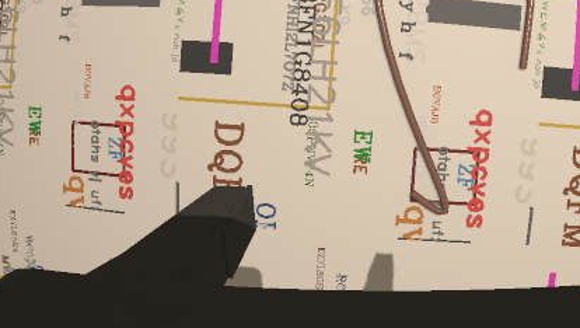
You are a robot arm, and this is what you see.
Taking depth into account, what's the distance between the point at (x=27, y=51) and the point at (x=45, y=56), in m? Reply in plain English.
Roughly 0.017 metres.

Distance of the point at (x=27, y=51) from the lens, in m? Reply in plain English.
It's 0.390 metres away.

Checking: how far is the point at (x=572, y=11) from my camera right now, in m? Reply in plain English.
I'd say 0.333 metres.

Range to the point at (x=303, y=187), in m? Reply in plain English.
0.376 metres.

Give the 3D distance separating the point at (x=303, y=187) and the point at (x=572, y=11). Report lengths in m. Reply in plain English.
Estimated: 0.214 metres.

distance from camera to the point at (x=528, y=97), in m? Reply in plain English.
Roughly 0.346 metres.

